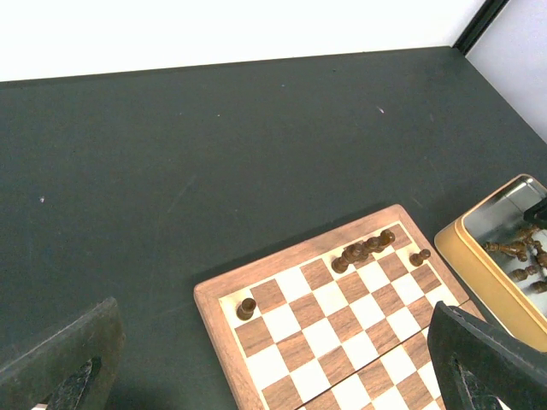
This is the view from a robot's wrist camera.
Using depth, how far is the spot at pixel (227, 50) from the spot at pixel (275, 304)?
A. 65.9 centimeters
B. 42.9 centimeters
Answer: B
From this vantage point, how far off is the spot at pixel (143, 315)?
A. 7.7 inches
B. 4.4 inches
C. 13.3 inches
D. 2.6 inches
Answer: C
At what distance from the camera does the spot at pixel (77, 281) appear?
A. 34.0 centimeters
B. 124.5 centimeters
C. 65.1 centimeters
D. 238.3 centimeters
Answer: A
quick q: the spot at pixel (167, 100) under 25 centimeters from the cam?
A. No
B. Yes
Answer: A
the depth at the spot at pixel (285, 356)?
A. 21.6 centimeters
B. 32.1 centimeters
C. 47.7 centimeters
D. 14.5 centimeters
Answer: B
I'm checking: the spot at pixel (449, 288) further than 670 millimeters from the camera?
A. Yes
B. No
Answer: B
